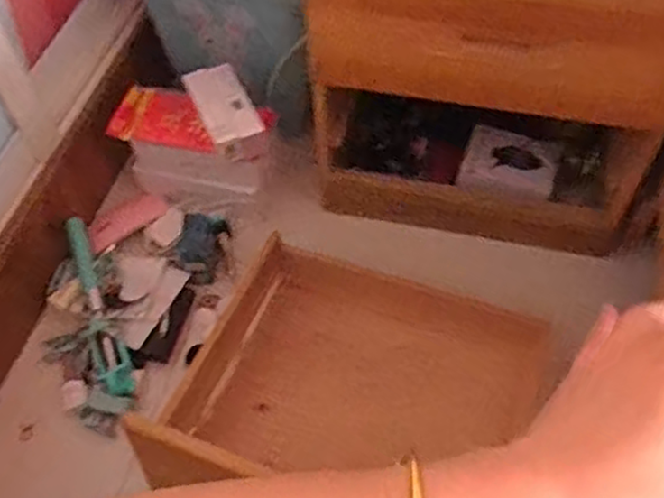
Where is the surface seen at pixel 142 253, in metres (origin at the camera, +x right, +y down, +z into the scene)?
(-0.253, 0.007, 0.929)

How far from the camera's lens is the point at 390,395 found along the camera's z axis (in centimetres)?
93.2

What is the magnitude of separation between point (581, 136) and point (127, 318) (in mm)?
637

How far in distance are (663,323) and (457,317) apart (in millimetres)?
607

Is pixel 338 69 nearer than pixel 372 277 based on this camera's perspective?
Yes

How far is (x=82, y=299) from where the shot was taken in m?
0.89

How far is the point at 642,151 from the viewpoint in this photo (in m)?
0.81

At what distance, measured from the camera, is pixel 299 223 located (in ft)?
3.21

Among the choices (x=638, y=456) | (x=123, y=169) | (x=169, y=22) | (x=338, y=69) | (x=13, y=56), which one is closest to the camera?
(x=638, y=456)

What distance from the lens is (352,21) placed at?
710mm

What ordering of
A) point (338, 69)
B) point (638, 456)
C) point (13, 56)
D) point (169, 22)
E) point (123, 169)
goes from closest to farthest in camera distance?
1. point (638, 456)
2. point (338, 69)
3. point (13, 56)
4. point (169, 22)
5. point (123, 169)

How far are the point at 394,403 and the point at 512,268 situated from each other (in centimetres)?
26.5

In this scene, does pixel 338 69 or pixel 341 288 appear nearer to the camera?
pixel 338 69

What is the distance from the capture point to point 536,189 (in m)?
0.92

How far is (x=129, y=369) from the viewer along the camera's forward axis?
0.84 metres

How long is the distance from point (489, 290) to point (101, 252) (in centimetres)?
54.9

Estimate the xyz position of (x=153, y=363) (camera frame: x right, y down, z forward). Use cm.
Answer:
(-22.1, 14.1, 86.5)

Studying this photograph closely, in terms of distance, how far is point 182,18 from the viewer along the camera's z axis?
91.4 cm

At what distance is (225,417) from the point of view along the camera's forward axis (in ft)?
2.86

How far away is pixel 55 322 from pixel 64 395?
99 mm

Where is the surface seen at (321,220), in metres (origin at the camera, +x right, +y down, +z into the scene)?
(-0.015, -0.040, 0.983)

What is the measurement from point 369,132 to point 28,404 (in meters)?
0.57

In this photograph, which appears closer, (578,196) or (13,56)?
(13,56)
